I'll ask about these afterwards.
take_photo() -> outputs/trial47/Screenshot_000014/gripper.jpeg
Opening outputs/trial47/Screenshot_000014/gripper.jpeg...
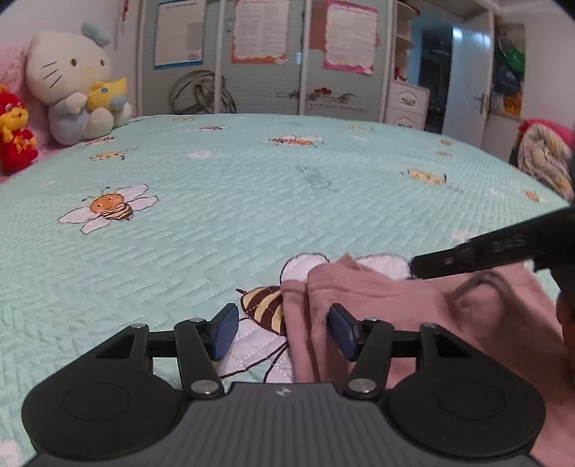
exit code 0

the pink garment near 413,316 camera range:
14.4 centimeters
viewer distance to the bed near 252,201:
33.3 centimeters
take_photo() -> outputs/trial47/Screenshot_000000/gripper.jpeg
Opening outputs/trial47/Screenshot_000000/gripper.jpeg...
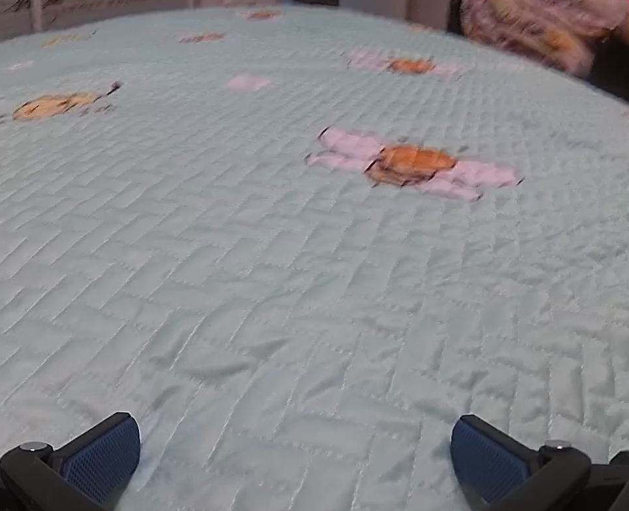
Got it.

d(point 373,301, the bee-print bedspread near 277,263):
4.8 centimeters
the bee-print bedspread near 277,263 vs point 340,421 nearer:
Point 340,421
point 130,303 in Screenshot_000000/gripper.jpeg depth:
19.1 centimeters
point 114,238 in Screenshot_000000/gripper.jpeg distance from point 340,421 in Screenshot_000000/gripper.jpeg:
15.1 centimeters
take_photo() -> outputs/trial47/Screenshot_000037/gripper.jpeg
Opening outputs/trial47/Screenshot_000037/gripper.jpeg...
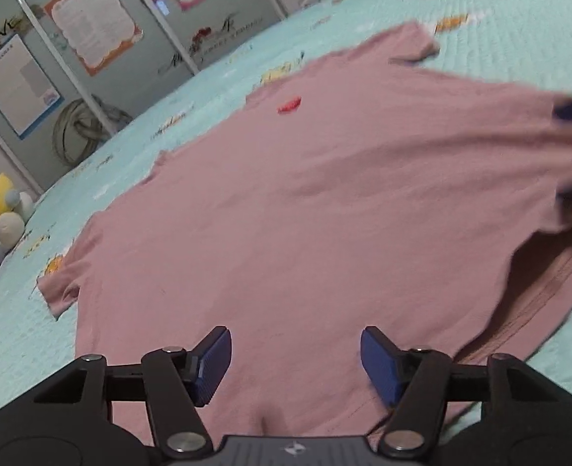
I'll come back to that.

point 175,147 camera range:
68.6 centimeters
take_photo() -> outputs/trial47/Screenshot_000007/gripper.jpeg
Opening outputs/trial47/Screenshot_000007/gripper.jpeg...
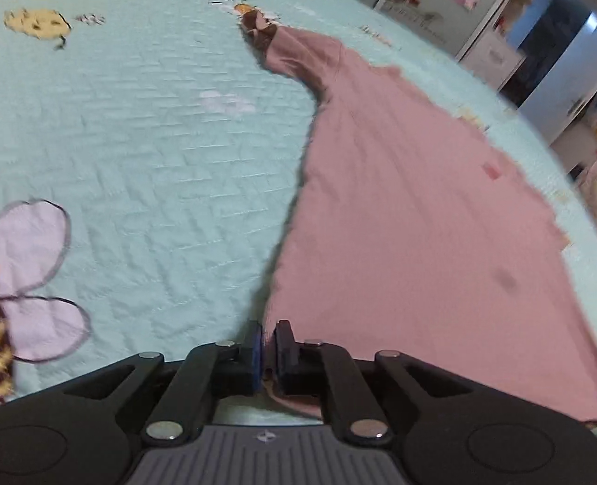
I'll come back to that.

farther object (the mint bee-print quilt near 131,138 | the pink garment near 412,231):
The pink garment
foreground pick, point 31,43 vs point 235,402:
Point 235,402
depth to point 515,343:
28.1 centimeters
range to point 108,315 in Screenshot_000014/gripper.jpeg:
16.4 centimeters
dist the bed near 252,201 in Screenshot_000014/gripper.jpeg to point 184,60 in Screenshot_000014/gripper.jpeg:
212.3 centimeters
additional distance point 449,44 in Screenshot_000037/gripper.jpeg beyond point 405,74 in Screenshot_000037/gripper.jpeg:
6.5 centimeters
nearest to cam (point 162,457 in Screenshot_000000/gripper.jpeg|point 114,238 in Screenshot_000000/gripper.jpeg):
Point 162,457 in Screenshot_000000/gripper.jpeg
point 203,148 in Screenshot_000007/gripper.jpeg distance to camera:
24.5 centimeters
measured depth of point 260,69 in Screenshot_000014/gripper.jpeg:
180.8 centimeters
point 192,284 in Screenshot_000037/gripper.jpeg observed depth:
29.7 centimeters
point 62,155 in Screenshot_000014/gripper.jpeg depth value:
59.1 centimeters
